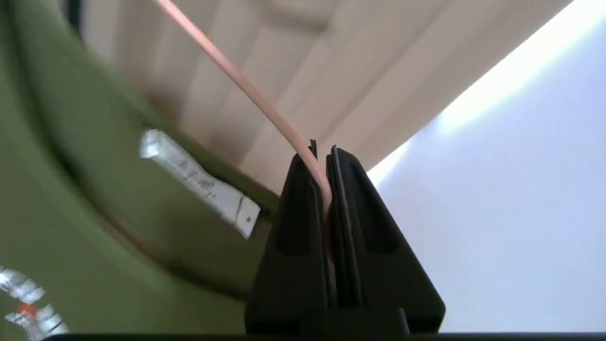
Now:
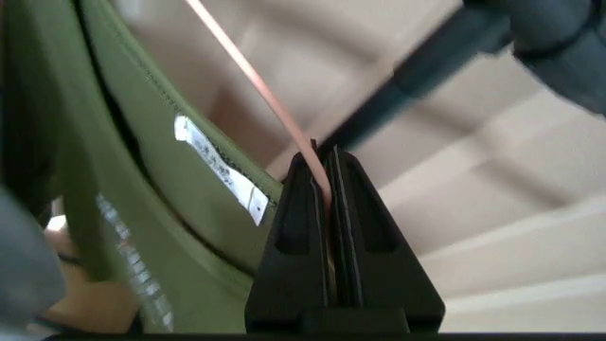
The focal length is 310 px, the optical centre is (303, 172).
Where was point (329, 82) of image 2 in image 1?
out of view
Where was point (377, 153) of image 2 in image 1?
[194, 22]
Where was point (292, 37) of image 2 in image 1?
out of view
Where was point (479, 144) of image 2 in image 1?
out of view
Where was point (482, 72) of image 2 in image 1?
out of view
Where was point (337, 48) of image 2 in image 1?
out of view
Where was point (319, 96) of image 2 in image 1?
out of view
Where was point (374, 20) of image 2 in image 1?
out of view
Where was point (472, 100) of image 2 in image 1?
out of view
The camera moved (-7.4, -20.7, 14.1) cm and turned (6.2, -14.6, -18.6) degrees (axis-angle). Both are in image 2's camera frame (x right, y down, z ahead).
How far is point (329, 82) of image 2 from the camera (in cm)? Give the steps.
In image 1: out of view, so can't triangulate
Depth by eye ≈ 39.4 cm
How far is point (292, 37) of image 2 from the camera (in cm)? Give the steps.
In image 1: out of view, so can't triangulate
Depth by eye ≈ 36.6 cm
